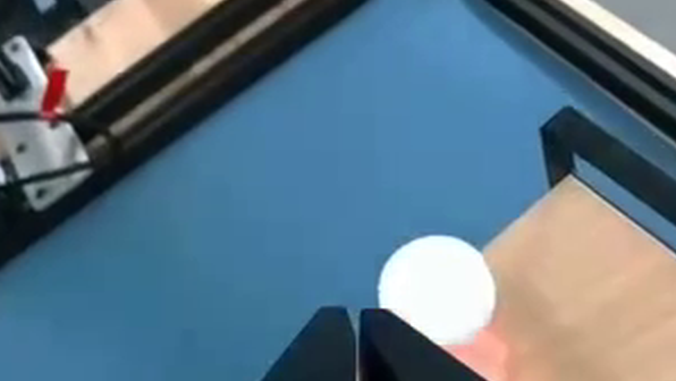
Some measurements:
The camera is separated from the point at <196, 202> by 48 centimeters.
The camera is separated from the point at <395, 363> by 8 centimeters.
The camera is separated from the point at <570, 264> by 23 centimeters.
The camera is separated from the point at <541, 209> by 24 centimeters.
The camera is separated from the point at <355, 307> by 41 centimeters.
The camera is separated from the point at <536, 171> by 42 centimeters.
